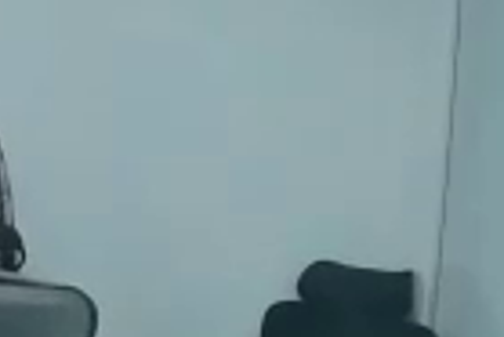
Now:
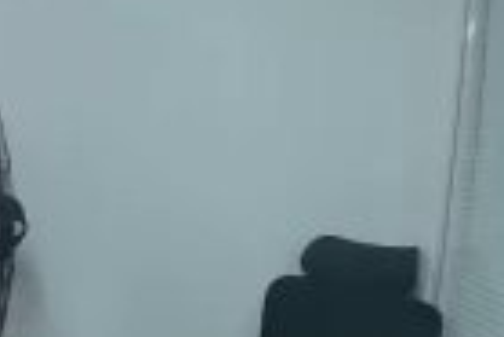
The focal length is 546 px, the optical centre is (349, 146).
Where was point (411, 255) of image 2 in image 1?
[406, 279]
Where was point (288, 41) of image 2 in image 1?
[281, 69]
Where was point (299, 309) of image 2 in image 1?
[296, 334]
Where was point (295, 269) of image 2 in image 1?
[291, 295]
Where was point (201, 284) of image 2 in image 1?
[199, 310]
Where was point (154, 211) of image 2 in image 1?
[151, 239]
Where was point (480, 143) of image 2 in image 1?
[472, 166]
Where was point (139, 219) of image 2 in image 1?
[137, 246]
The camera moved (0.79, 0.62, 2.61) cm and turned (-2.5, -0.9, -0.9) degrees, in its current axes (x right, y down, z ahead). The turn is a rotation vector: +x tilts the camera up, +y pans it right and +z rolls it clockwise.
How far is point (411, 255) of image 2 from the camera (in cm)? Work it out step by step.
Same point in image 1: (406, 279)
Lens distortion: small
With the camera's turn undone = (406, 279) rotated by (2.5, 0.9, 0.9) degrees = (412, 255)
Disparity in x = 412 - 411 = 1 px, too small to triangulate
Depth ~ 150.2 cm
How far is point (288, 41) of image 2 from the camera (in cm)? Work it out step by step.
Same point in image 1: (281, 69)
Lens distortion: small
With the camera's turn undone = (281, 69) rotated by (2.5, 0.9, 0.9) degrees = (291, 44)
Disparity in x = 291 - 288 = 3 px, too small to triangulate
Depth ~ 160.8 cm
